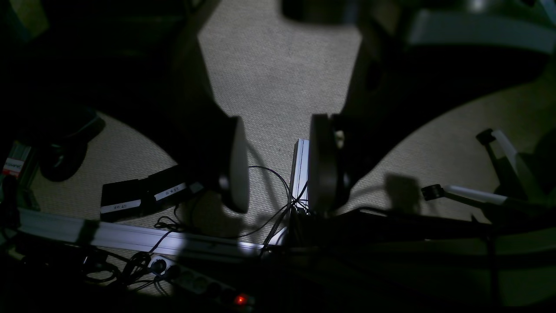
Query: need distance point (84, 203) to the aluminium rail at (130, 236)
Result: Looks like 12.8cm.
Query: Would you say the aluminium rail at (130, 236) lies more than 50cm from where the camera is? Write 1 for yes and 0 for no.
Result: 0
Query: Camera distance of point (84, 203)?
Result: It's 41.8cm away.
